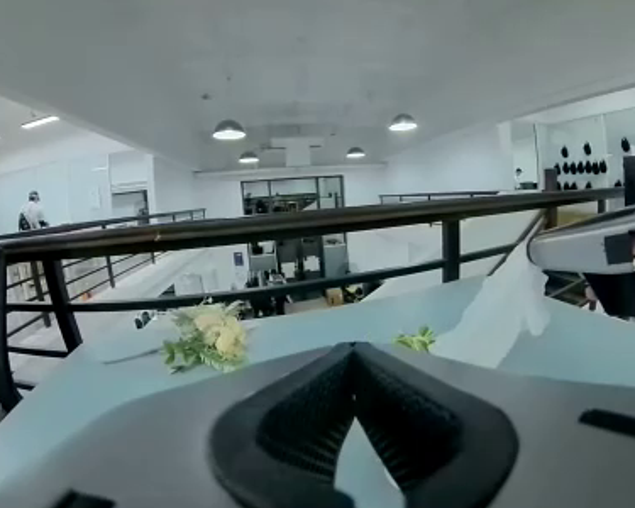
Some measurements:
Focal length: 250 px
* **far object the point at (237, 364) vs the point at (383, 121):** the point at (383, 121)
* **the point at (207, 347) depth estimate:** 0.47 m
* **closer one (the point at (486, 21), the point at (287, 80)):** the point at (486, 21)
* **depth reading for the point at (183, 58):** 2.91 m
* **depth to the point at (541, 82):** 2.19 m
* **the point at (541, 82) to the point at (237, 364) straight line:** 4.36 m
